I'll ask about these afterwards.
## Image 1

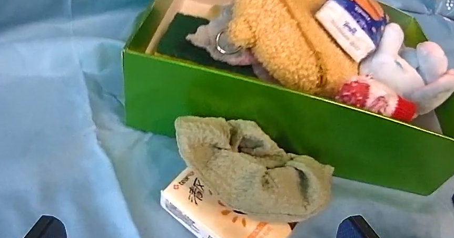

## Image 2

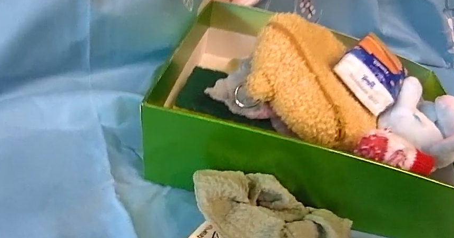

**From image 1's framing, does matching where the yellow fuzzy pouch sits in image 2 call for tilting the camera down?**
No

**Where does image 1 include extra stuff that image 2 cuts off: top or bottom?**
Bottom

